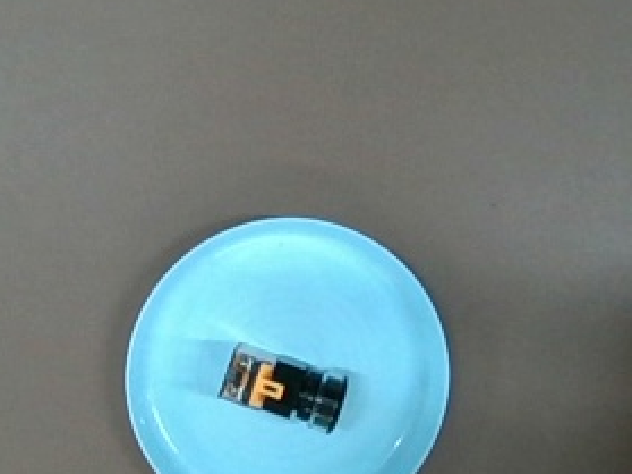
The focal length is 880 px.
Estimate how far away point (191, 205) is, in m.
0.510
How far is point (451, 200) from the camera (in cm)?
51.6
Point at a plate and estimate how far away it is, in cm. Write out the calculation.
Pixel: (313, 293)
Edges: (125, 377), (449, 377)
Size in pixels = 449 - 125 = 324 px
True size ≈ 18.7 cm
Depth = focal length * true size / size in pixels = 880 * 18.7 / 324 = 50.8 cm
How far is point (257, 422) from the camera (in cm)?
52.0
